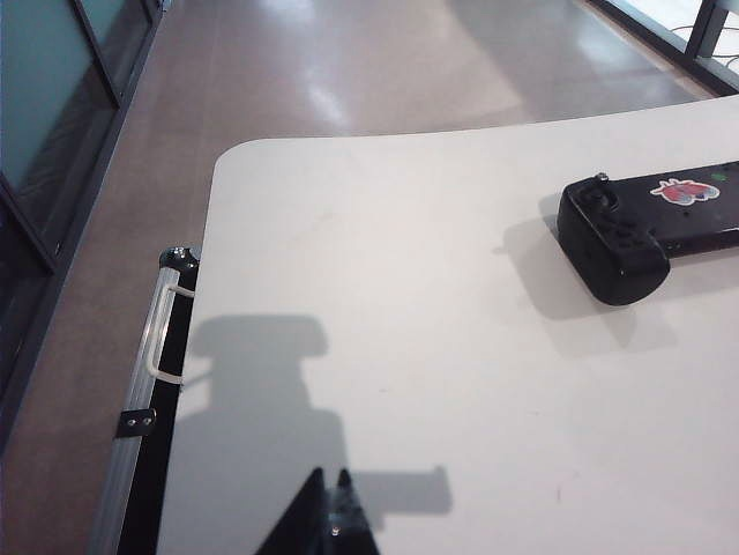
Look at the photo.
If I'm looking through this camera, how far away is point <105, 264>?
4.9 ft
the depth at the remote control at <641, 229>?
1.2 ft
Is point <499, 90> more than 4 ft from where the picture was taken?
yes
